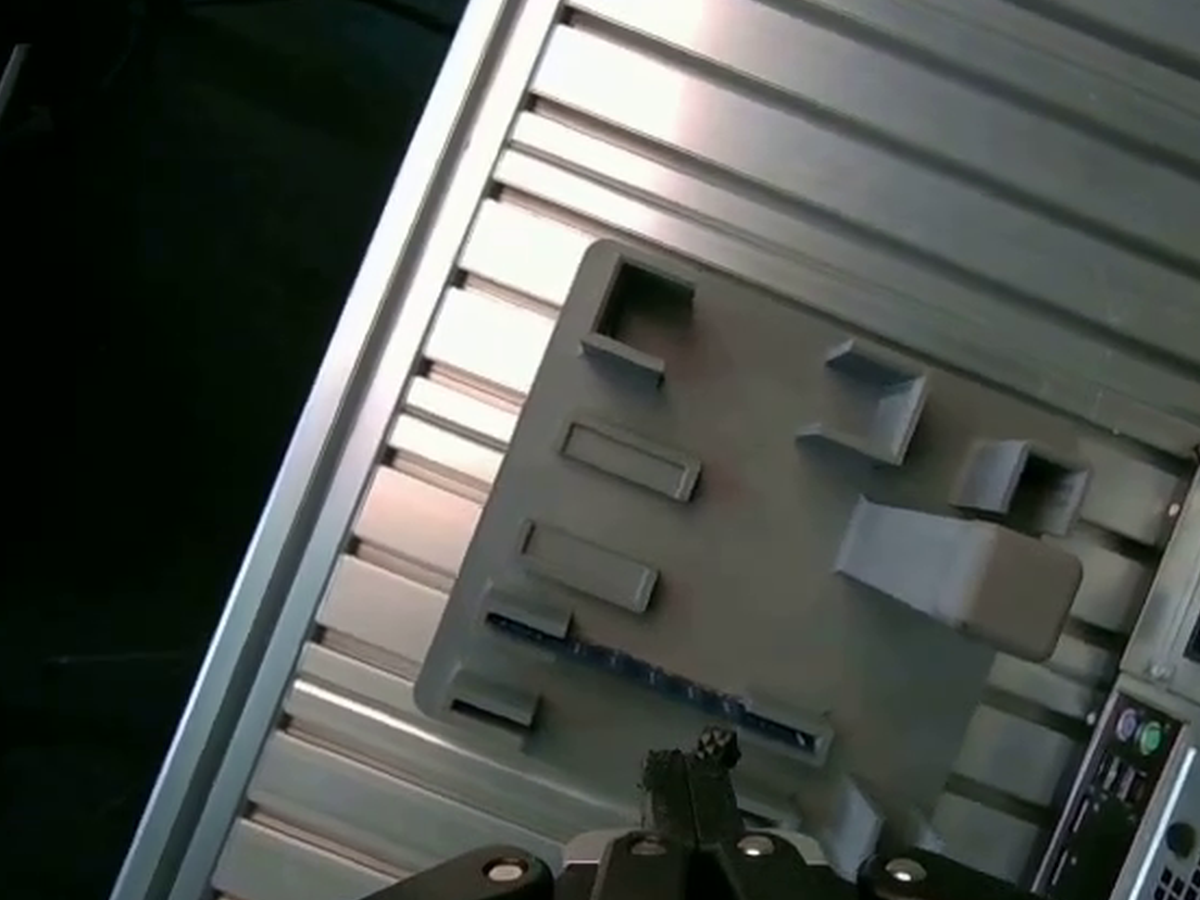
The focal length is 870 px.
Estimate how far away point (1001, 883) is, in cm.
11.0
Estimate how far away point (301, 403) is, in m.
1.152
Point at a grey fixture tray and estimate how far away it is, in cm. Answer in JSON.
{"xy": [659, 583], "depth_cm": 35.0}
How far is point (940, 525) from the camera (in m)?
0.249
